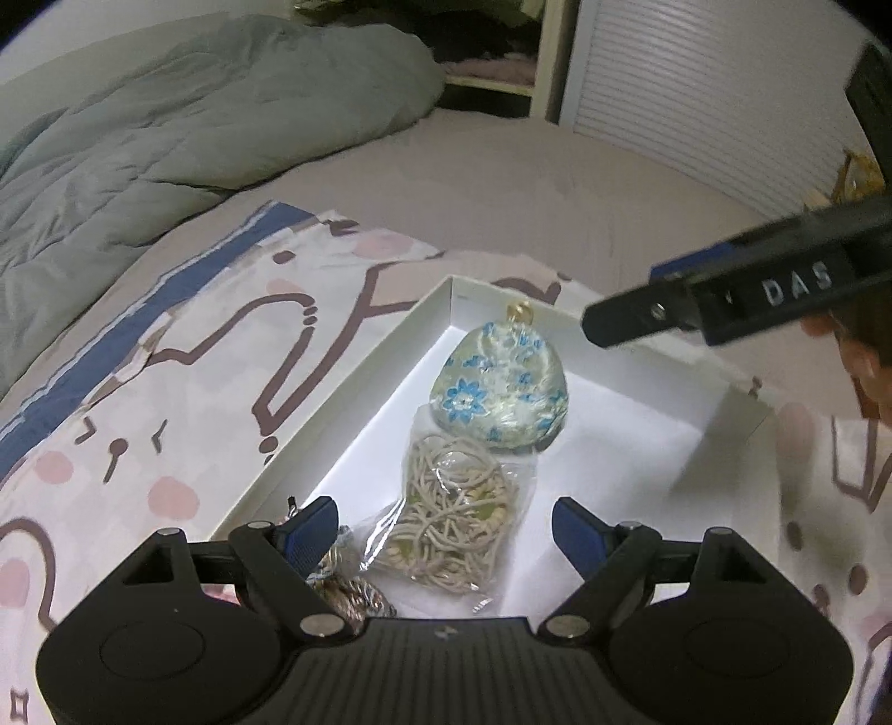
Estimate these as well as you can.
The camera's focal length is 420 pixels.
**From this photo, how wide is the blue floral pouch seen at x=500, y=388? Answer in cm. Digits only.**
9.1

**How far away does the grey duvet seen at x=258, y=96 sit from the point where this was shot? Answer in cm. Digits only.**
56.1

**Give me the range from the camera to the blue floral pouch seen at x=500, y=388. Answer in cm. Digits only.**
25.6

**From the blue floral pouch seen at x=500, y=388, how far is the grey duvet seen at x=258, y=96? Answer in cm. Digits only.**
75.5

